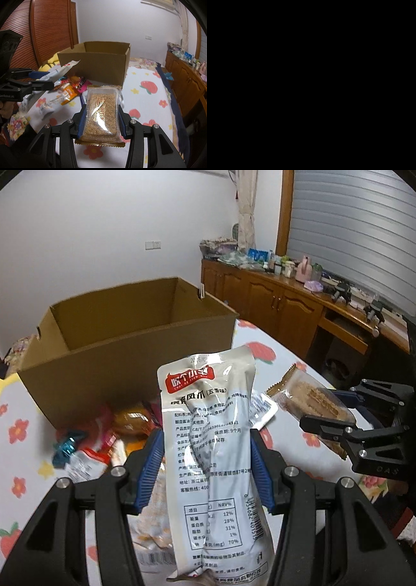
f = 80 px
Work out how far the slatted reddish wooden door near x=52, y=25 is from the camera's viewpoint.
I'd estimate 67.5 centimeters.
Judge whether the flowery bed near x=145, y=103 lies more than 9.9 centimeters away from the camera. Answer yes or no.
Yes
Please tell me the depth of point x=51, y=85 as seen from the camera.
The camera is 11.7 centimeters from point x=51, y=85.
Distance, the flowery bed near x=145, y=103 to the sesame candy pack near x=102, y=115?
Roughly 18.7 centimeters.
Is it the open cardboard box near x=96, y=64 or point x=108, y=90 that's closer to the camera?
It looks like point x=108, y=90 is nearer.
